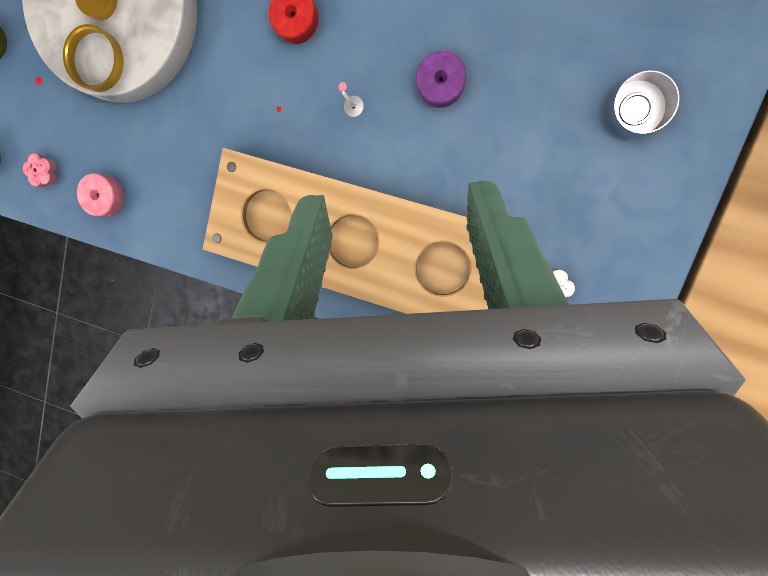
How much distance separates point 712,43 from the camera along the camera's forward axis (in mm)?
260

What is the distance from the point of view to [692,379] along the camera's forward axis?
0.061 meters

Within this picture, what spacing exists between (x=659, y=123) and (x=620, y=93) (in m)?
0.033

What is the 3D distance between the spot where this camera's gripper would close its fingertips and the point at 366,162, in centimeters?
15.8

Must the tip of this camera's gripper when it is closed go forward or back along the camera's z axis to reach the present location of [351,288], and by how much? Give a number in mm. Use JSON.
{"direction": "forward", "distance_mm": 143}

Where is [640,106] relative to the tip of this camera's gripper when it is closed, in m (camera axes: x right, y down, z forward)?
(0.167, -0.091, 0.109)

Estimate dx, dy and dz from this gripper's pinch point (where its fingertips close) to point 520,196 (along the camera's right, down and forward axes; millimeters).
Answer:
(94, -35, 130)

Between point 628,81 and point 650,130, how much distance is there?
3.6 centimetres

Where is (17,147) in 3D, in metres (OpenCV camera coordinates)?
(-0.317, -0.122, 0.347)

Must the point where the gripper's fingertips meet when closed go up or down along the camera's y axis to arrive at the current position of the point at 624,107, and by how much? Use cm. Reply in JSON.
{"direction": "up", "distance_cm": 9.1}

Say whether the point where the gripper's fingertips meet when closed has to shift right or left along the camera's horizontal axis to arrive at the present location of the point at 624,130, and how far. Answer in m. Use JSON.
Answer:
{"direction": "right", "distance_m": 0.153}

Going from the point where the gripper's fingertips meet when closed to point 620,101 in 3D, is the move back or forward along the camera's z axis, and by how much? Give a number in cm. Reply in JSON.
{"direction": "forward", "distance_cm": 11.0}

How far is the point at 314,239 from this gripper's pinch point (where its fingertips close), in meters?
0.041

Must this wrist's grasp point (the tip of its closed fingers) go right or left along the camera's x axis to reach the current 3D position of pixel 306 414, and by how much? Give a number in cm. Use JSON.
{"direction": "left", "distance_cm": 1.7}

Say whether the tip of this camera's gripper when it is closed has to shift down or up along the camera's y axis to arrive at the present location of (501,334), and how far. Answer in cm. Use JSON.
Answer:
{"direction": "down", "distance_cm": 3.9}

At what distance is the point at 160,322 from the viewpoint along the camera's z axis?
125.7 cm

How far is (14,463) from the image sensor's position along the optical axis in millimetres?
1427

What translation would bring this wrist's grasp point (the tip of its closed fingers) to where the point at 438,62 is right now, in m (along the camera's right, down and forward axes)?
(0.032, -0.124, 0.115)

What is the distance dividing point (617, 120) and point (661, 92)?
39 mm

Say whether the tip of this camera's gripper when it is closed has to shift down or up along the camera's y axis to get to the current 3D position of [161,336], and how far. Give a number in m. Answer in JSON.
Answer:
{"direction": "down", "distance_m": 0.041}
